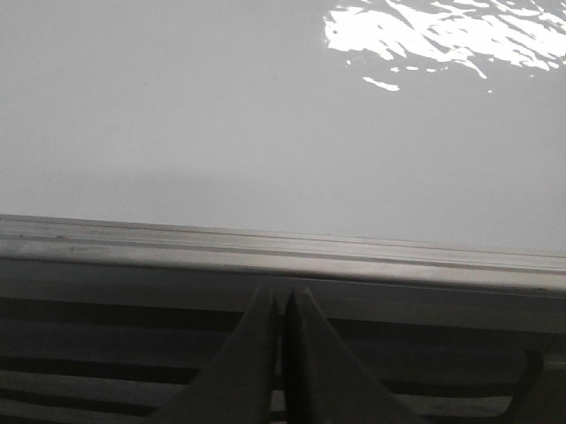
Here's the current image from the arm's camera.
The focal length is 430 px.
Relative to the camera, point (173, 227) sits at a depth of 209 millimetres.
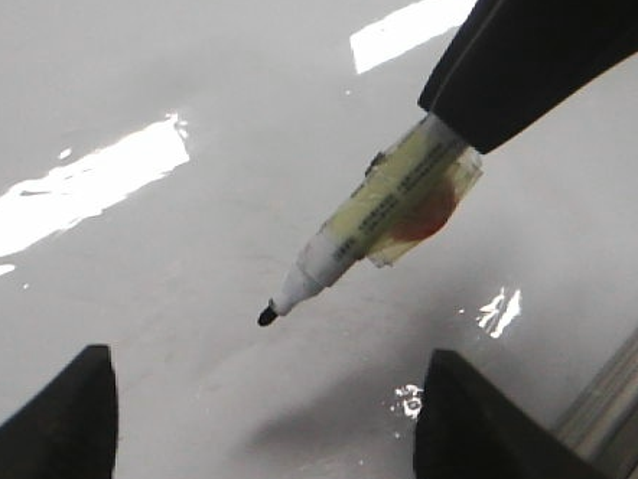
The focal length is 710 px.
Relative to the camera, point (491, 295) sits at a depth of 330 millimetres.
